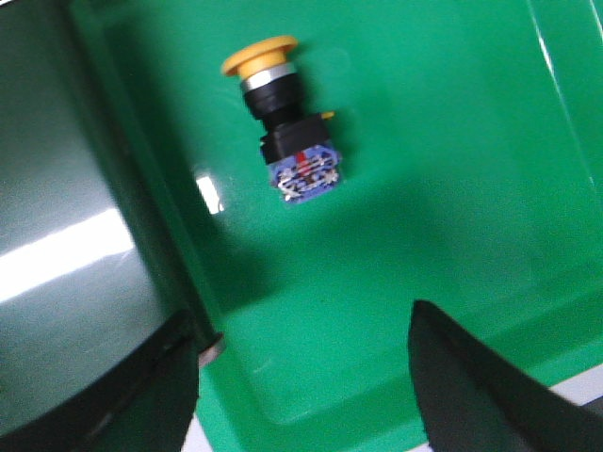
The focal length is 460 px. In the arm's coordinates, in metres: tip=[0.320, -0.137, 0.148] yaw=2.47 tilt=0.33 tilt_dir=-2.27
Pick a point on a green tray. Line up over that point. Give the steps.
Green tray: pixel (467, 131)
Going straight down, the gripper lands at: (305, 265)
Gap right in the image ~ 0.091 m
Gap up in the image ~ 0.072 m
Image right, in the arm's axes = (cos(yaw), sin(yaw)) = (cos(2.47), sin(2.47)) = (-0.783, 0.622)
Image up, in the arm's axes = (-sin(yaw), cos(yaw)) = (-0.622, -0.783)
Move = gap right * image right + gap up * image up = 0.091 * (-0.783, 0.622) + 0.072 * (-0.622, -0.783) = (-0.116, 0.000) m
New position = tip + move = (0.320, -0.137) + (-0.116, 0.000) = (0.204, -0.137) m
Distance to move = sqrt((-0.116)**2 + 0.000**2) = 0.116 m
Lined up before the move (within 0.02 m)? 0.116 >= 0.02, so no
